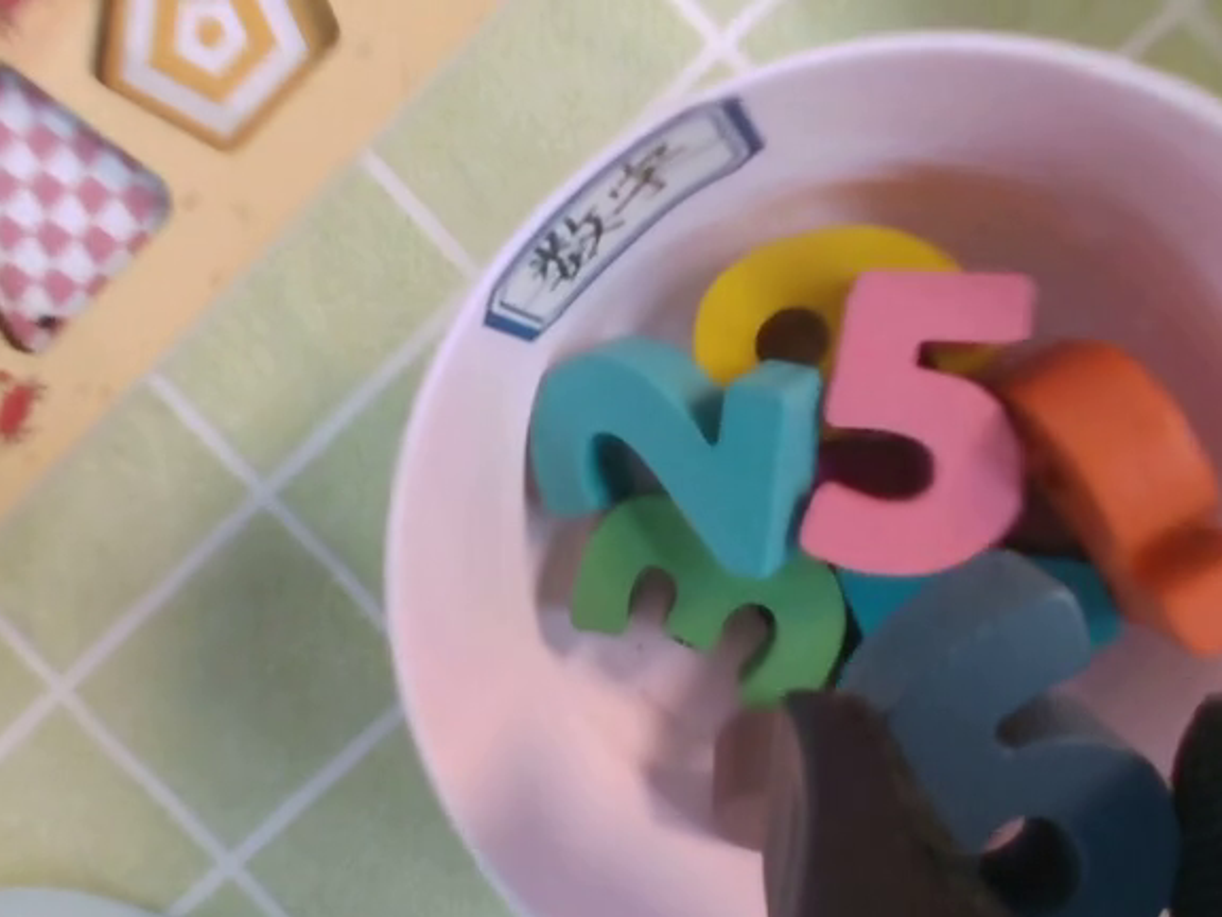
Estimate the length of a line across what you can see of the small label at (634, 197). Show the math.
Actual span ~ 3.9 cm
Edges: (485, 324), (741, 108)
Span in the image = sqrt((741 - 485)**2 + (324 - 108)**2) = 335 px
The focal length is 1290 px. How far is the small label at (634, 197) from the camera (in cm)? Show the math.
Depth = focal length * actual span / span in the image = 1290 * 3.9 / 335 = 15.0 cm
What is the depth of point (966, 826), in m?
0.117
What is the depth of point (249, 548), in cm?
21.0
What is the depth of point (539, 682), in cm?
18.7
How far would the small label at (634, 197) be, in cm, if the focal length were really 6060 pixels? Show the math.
Depth = focal length * actual span / span in the image = 6060 * 3.9 / 335 = 70.5 cm
